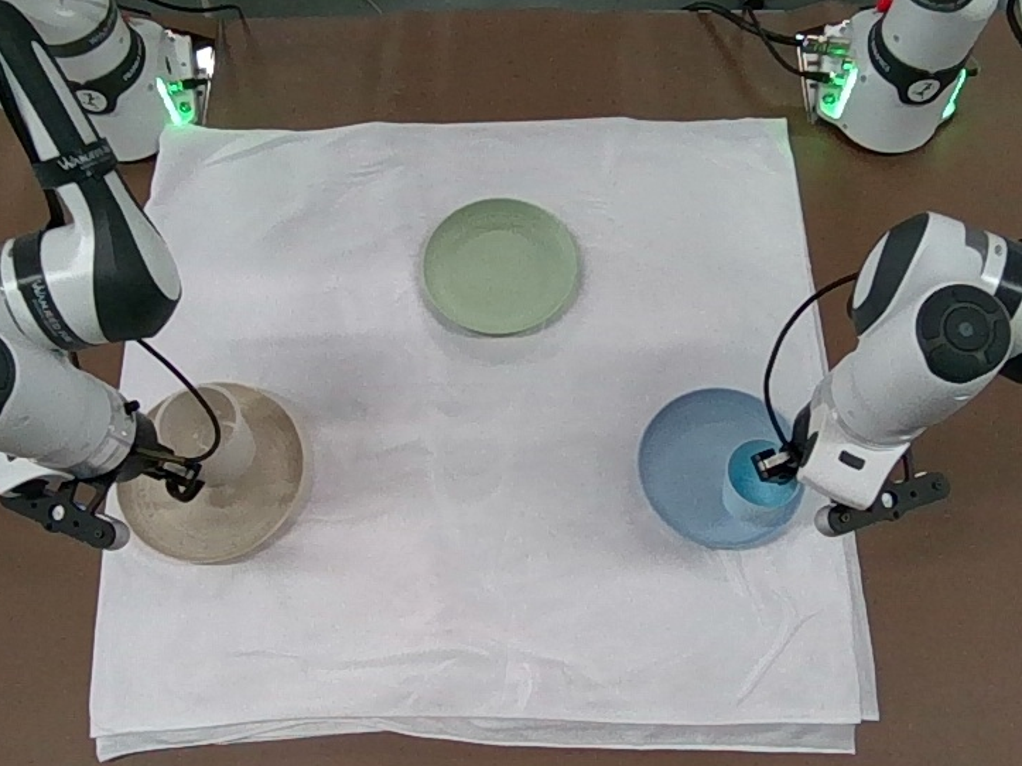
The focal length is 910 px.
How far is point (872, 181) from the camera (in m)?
1.26
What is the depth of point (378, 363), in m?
1.16
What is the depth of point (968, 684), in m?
1.03
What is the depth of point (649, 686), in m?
1.02
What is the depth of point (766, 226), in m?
1.24
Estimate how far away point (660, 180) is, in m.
1.26
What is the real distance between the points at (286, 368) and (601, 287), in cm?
42.5
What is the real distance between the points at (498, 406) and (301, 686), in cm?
40.7
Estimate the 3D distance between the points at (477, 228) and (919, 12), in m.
0.59
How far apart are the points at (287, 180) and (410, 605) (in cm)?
61.9
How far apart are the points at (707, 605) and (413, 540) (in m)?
0.35
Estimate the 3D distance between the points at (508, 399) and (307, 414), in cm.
25.2
